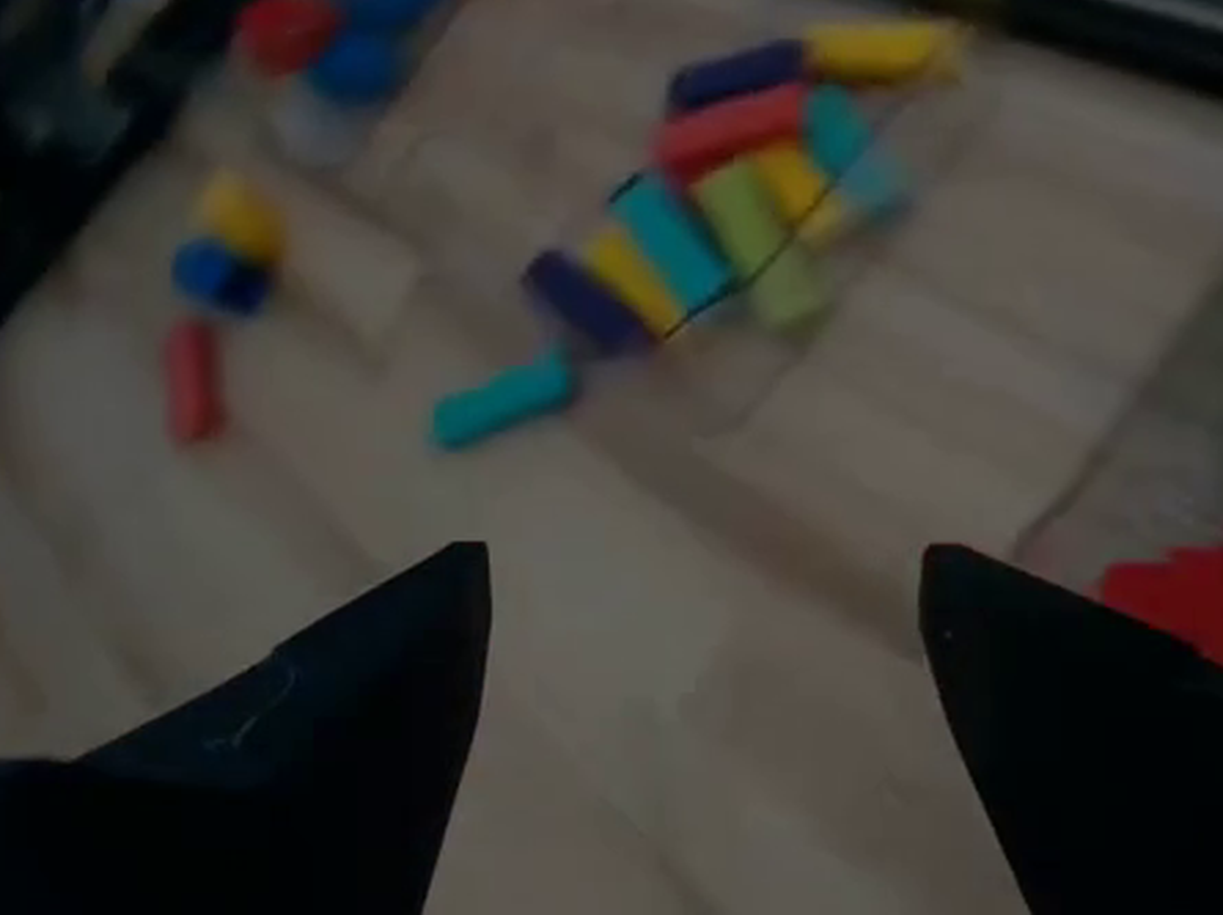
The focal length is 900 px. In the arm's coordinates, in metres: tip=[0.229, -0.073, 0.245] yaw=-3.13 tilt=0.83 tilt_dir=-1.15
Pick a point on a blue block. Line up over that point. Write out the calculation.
Blue block: pixel (721, 78)
Going straight down, the gripper lands at: (936, 713)
Gap right in the picture ≈ -0.064 m
Gap up in the picture ≈ 0.299 m
Picture right, in the arm's axes = (cos(yaw), sin(yaw)) = (cos(-3.13), sin(-3.13)) = (-1.000, -0.012)
Picture up, in the arm's axes = (-sin(yaw), cos(yaw)) = (0.012, -1.000)
Move = gap right × picture right + gap up × picture up = -0.064 × (-1.000, -0.012) + 0.299 × (0.012, -1.000) = (0.068, -0.298) m
Target = tip + move = (0.229, -0.073) + (0.068, -0.298) = (0.297, -0.371) m
Length of the move = √(0.068² + (-0.298)²) = 0.306 m
Lined up before moving (within 0.02 m)? 0.306 ≥ 0.02, so no
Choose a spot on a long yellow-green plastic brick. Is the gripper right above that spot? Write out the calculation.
Long yellow-green plastic brick: pixel (770, 256)
Going straight down, the gripper lands at: (936, 713)
Gap right in the picture ≈ -0.045 m
Gap up in the picture ≈ 0.191 m
Picture right, in the arm's axes = (cos(yaw), sin(yaw)) = (cos(-3.13), sin(-3.13)) = (-1.000, -0.012)
Picture up, in the arm's axes = (-sin(yaw), cos(yaw)) = (0.012, -1.000)
Move = gap right × picture right + gap up × picture up = -0.045 × (-1.000, -0.012) + 0.191 × (0.012, -1.000) = (0.047, -0.190) m
Target = tip + move = (0.229, -0.073) + (0.047, -0.190) = (0.276, -0.263) m
Length of the move = √(0.047² + (-0.190)²) = 0.196 m
Lined up (within 0.02 m)? 0.196 ≥ 0.02, so no
